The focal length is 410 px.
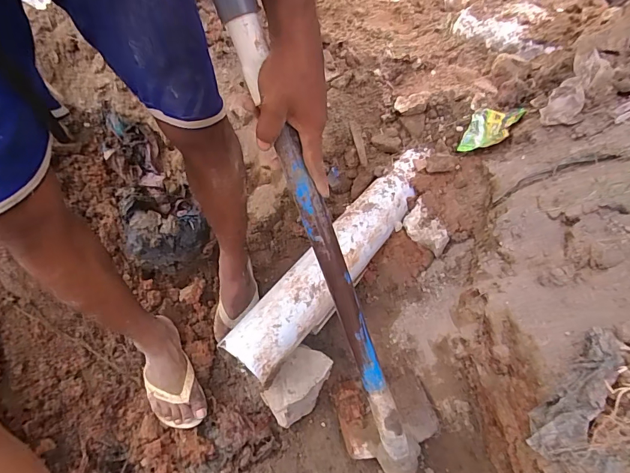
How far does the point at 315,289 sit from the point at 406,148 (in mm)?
451

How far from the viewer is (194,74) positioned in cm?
55.3

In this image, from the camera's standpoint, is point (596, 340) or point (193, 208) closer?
point (596, 340)

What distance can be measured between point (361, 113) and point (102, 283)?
0.714 m

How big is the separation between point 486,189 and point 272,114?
634mm

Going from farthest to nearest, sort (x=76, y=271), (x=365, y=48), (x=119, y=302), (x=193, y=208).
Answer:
(x=365, y=48)
(x=193, y=208)
(x=119, y=302)
(x=76, y=271)

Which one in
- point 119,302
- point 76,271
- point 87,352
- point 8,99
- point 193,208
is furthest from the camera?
point 193,208

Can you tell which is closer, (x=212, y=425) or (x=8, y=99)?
(x=8, y=99)

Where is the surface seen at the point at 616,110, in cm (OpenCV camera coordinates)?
(52.5, -22.0, 70.7)

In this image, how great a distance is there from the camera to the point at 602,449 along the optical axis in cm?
46.8

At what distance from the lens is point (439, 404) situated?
0.790 m

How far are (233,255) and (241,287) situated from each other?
0.336 ft

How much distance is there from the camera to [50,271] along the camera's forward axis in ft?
1.883

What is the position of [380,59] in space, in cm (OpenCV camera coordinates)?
(17.4, -47.2, 108.5)

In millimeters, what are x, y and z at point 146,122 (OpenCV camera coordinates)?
(-426, -288, 1028)

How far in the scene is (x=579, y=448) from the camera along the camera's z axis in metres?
0.485

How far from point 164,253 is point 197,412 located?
34.8cm

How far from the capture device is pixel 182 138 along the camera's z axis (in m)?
0.619

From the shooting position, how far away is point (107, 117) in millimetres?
1027

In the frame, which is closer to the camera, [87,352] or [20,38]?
[20,38]

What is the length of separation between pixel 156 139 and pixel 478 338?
883 mm

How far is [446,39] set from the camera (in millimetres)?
1092

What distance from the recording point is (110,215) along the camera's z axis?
0.917 metres
